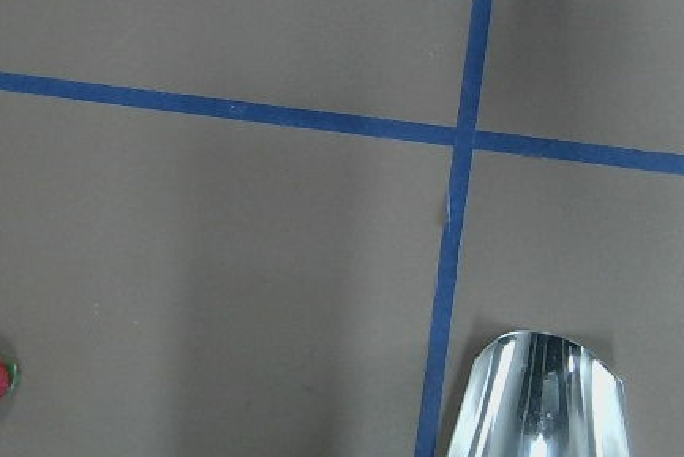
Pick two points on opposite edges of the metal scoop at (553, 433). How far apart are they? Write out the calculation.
True size ≈ 8.1 cm
Opposite edges: (454, 433), (624, 433)
Apparent size = 624 - 454 = 170 px
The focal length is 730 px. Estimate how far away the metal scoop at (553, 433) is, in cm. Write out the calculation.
Distance = focal length × true size / apparent size = 730 × 8.1 / 170 = 34.8 cm
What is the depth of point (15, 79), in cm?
39.7
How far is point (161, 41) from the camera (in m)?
0.39
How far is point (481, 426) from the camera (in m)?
0.35
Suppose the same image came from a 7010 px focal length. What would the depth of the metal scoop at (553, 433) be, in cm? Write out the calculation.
Distance = focal length × true size / apparent size = 7010 × 8.1 / 170 = 334.0 cm
